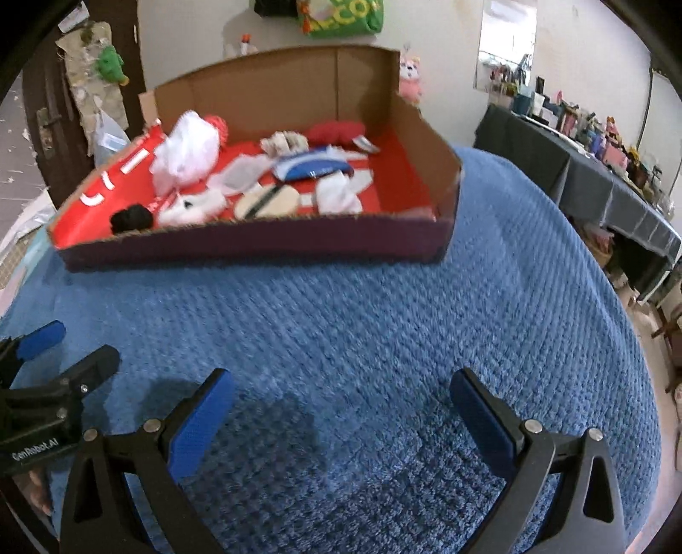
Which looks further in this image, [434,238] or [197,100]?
[197,100]

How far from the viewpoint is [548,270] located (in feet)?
0.527

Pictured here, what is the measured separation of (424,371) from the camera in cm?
11.7

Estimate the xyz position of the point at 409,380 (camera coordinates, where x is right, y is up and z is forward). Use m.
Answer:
(0.032, -0.040, 0.115)

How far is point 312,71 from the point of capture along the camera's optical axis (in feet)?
0.781

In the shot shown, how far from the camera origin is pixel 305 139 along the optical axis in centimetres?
24.4

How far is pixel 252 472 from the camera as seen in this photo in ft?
0.287

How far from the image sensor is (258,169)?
21.8 cm

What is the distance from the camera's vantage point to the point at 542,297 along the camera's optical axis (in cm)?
14.4

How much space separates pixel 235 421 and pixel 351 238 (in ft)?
0.361

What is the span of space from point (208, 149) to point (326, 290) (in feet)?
0.688

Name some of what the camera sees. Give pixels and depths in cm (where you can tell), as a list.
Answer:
- box (256, 245): 14.4 cm
- dark-clothed table (597, 192)
- blue towel (384, 320): 13.6 cm

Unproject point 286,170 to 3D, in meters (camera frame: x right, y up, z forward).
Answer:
(-0.051, 0.114, 0.215)

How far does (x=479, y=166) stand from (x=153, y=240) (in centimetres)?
36.3

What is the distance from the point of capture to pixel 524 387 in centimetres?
10.6

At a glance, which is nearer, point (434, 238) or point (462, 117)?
point (434, 238)

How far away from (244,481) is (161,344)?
0.091m
